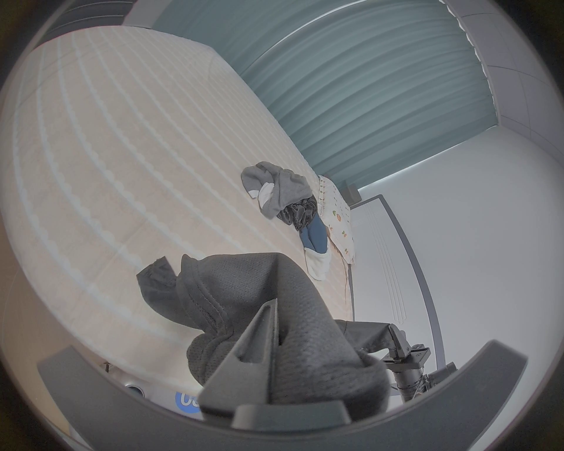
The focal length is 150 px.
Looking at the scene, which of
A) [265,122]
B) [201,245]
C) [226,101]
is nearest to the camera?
[201,245]

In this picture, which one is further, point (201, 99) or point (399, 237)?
point (399, 237)

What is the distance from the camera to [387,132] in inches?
45.82

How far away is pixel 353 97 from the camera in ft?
3.389

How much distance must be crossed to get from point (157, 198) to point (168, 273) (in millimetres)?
143

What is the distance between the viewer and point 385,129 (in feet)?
3.776

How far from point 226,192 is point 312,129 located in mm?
1343

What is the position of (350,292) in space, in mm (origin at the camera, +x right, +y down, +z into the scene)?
(416, 410, 826)

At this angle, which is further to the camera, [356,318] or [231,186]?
[356,318]

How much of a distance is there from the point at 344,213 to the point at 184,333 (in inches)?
48.30

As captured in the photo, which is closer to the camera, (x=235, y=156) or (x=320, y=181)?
(x=235, y=156)

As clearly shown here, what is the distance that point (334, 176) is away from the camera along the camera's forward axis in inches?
64.95

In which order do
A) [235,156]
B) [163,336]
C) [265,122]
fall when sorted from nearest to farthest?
[163,336] → [235,156] → [265,122]

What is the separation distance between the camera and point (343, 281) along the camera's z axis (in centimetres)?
84.1

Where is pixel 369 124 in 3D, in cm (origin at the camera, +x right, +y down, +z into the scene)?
(83.9, -96.2, 116.2)

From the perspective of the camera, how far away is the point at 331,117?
1.212 meters

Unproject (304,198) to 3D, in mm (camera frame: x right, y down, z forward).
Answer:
(92, -105, 603)

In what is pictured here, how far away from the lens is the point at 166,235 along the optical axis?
0.763 ft

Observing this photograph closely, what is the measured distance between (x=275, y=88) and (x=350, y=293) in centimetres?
178.3

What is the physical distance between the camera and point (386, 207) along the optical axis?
1.135 metres

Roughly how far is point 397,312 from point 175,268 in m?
0.923

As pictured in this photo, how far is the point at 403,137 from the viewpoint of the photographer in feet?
3.737

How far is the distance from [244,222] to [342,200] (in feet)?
3.709
